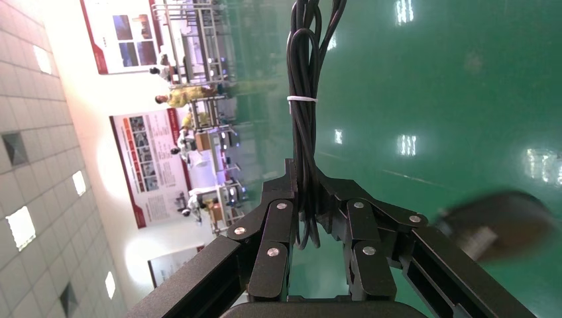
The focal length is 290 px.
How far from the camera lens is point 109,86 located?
13.769 ft

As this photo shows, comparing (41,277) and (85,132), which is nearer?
(41,277)

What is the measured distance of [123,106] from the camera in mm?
4295

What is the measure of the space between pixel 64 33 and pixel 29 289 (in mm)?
3268

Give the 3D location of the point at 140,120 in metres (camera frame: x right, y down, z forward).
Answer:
(-2.197, -0.651, 4.478)

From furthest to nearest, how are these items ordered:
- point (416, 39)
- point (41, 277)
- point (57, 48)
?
point (57, 48), point (41, 277), point (416, 39)

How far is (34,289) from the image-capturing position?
2.822 m

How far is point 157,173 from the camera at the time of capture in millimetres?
4690

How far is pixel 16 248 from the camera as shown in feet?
8.791

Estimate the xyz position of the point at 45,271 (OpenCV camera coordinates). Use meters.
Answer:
(-2.474, 1.140, 2.991)

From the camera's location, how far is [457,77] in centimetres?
30.7

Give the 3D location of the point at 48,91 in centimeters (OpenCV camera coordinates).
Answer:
(-288.3, -87.5, 352.3)

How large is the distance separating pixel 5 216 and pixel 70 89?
2159 millimetres

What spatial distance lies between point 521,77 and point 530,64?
11mm

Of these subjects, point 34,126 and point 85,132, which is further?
point 85,132

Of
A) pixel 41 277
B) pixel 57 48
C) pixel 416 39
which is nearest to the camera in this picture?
pixel 416 39

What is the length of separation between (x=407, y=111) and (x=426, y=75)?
56 mm

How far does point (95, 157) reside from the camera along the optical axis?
4.314 meters

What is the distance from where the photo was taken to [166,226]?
4790 mm

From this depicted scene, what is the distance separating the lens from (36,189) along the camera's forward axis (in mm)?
3053

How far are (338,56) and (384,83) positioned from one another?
14.1 centimetres

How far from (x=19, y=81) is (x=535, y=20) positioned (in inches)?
165.81
